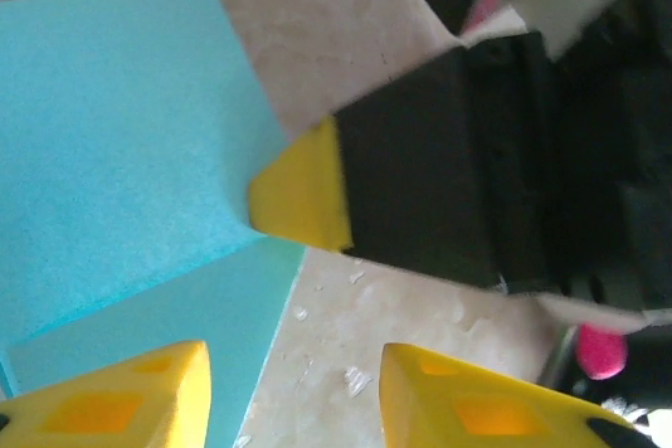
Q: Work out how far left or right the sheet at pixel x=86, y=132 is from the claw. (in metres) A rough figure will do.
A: Approximately 0.07 m to the left.
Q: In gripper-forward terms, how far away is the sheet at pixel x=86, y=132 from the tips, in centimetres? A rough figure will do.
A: I'd say 8 cm.
